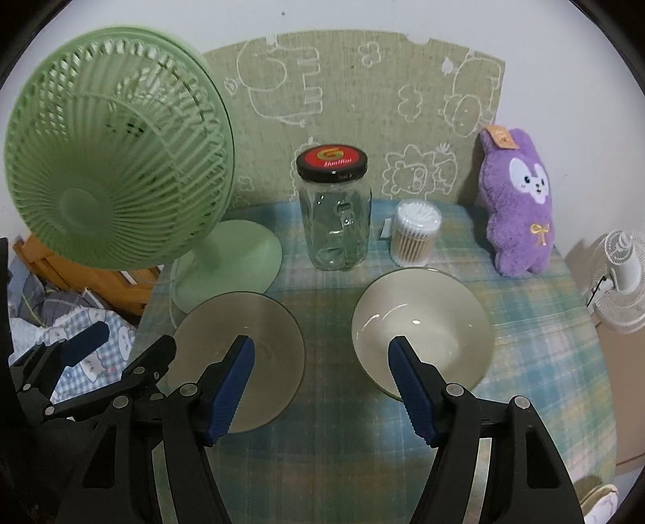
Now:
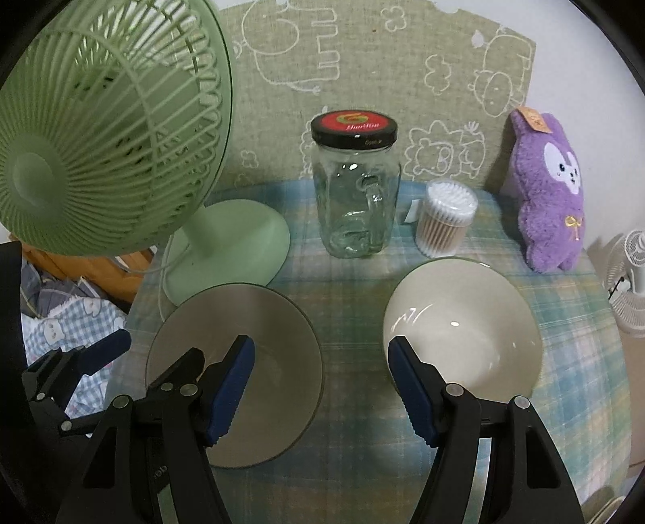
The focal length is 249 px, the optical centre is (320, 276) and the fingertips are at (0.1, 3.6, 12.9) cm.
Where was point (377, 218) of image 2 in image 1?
[349, 238]
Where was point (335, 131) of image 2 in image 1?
[315, 168]
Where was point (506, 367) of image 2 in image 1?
[463, 359]
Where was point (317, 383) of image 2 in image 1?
[299, 372]
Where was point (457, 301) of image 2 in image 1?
[419, 303]
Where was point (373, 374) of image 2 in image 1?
[351, 365]
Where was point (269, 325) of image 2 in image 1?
[264, 326]
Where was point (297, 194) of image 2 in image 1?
[288, 214]
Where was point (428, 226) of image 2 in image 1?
[399, 241]
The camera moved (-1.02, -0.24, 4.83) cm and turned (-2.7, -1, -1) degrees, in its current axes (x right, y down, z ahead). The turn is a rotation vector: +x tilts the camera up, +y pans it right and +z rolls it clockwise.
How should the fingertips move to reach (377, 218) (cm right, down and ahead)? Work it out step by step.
Match in image 1: (349, 238)
Lens distortion: too large to triangulate
Estimated depth ≈ 21.3 cm
Right of the camera ≈ 5.0 cm
Down from the camera ≈ -5.1 cm
Offset = (right, down, depth) - fingertips = (5.0, -5.1, 21.3) - (0.1, 3.6, 12.9) = (4.9, -8.7, 8.4) cm
Between the fingers? no
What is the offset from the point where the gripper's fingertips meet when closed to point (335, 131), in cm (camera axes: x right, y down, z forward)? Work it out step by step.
Match in image 1: (315, 168)
Lens distortion: too large to triangulate
Estimated depth ≈ 16.1 cm
Right of the camera ≈ 1.1 cm
Down from the camera ≈ -10.6 cm
Offset = (right, down, depth) - fingertips = (1.1, -10.6, 16.1) - (0.1, 3.6, 12.9) = (1.0, -14.2, 3.2) cm
Between the fingers? no
